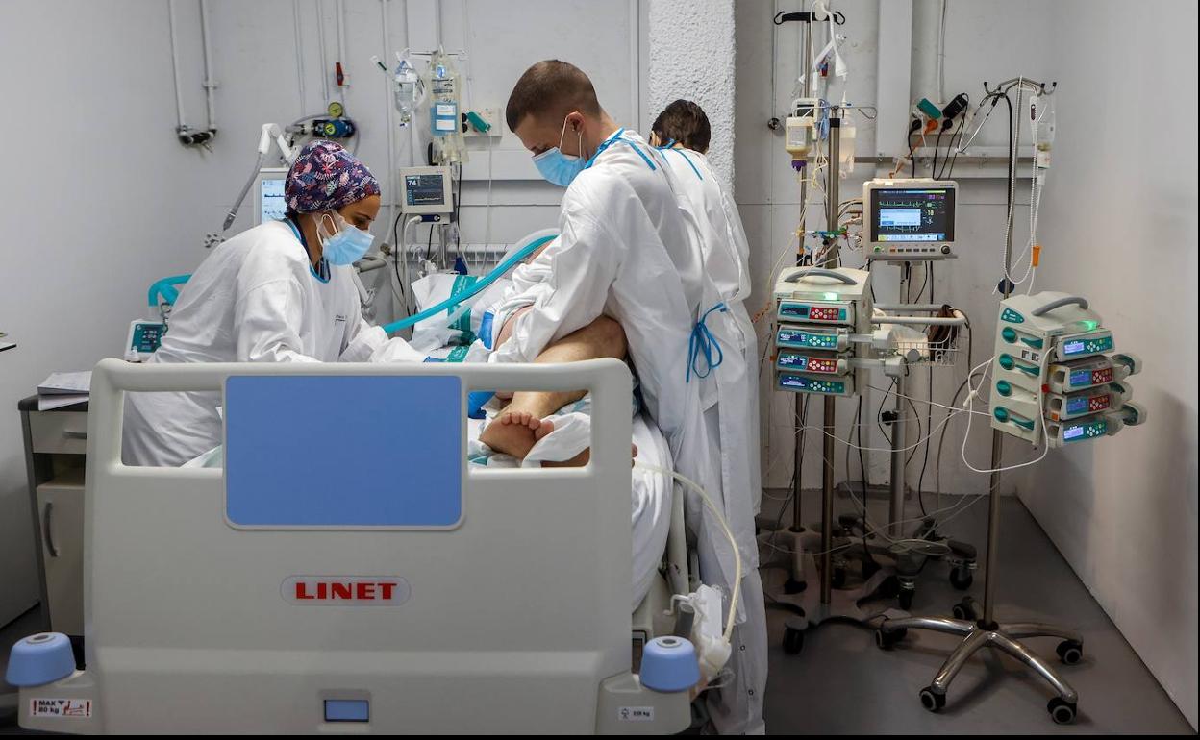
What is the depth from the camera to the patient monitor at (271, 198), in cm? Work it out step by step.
Edges: (272, 168), (269, 221)
Physical size parallel to the image plane ~ 19.3 cm
Apparent size = sqrt((272 - 269)**2 + (221 - 168)**2) = 53 px
Focal length ~ 1000 px
Distance = focal length * physical size / apparent size = 1000 * 19.3 / 53 = 364.2 cm
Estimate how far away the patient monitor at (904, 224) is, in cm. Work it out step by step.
Edges: (862, 219), (956, 219)
Physical size parallel to the image plane ~ 29.4 cm
Apparent size = 956 - 862 = 94 px
Distance = focal length * physical size / apparent size = 1000 * 29.4 / 94 = 312.8 cm
